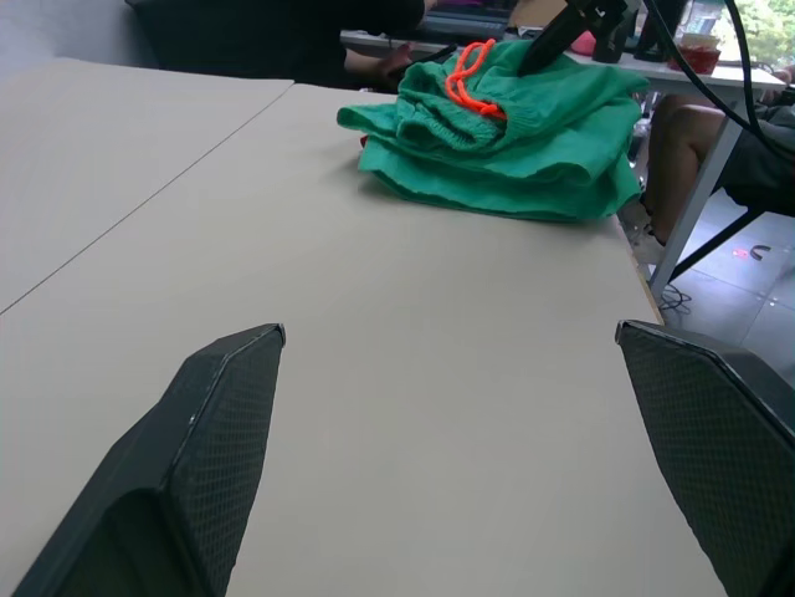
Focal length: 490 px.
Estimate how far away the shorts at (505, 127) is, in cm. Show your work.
Physical span ≈ 25.5 cm
Endpoints: (338, 112), (631, 139)
Span in the image = √((631 − 338)² + (139 − 112)²) = 294 px
Distance from the camera = focal length × physical span / span in the image = 490 × 25.5 / 294 = 42.5 cm
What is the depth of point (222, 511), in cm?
6.7
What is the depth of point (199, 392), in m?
0.067
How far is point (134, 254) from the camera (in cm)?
31.9
